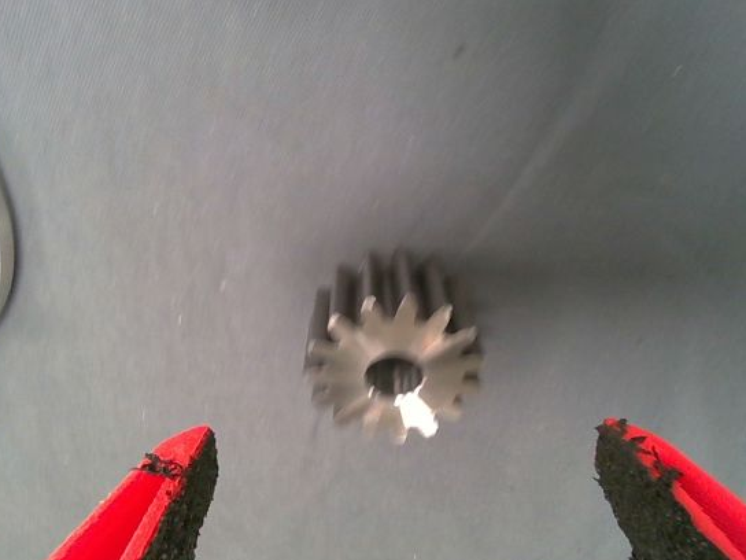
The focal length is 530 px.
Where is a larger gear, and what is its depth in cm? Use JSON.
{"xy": [394, 349], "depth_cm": 14.1}
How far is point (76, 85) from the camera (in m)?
0.133
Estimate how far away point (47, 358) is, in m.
0.178
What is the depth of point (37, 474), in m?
0.208
